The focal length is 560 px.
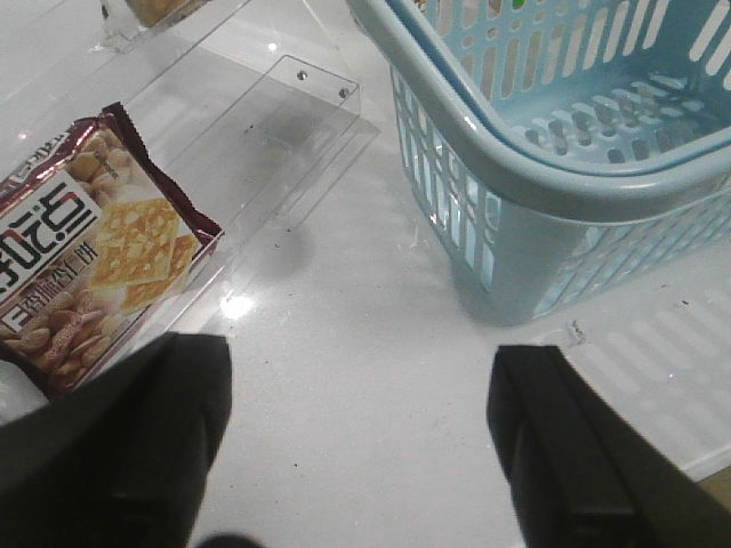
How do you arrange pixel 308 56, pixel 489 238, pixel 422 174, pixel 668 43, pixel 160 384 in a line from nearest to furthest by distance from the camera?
pixel 160 384, pixel 489 238, pixel 422 174, pixel 668 43, pixel 308 56

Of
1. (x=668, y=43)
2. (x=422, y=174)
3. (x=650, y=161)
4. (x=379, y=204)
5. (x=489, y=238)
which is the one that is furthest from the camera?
(x=668, y=43)

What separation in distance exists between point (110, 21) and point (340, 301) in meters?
0.244

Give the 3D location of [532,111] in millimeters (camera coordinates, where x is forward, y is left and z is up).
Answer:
(462, -137, 113)

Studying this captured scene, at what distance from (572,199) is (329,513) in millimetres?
222

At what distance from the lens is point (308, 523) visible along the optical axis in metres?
0.314

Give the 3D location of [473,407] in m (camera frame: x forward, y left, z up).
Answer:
(0.345, -0.066, -0.097)

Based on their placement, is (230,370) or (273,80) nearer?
(230,370)

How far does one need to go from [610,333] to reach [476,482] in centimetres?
13.1

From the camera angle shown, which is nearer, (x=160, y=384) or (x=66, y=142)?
(x=160, y=384)

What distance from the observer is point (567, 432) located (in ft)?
0.275

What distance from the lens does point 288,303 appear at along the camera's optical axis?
390mm

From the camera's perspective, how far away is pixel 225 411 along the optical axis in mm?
112

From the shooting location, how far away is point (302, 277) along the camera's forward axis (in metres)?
0.401

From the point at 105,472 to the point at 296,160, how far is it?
0.401m

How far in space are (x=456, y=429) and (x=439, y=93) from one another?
204 mm

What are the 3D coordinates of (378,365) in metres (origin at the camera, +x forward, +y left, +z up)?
(0.362, -0.008, -0.076)

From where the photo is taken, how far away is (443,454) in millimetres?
331

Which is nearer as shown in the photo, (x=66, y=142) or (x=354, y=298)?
(x=66, y=142)

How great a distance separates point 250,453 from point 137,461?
27.7 centimetres

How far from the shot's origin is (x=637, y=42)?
0.459 meters

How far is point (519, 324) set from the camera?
37.1 cm

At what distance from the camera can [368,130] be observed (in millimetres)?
477
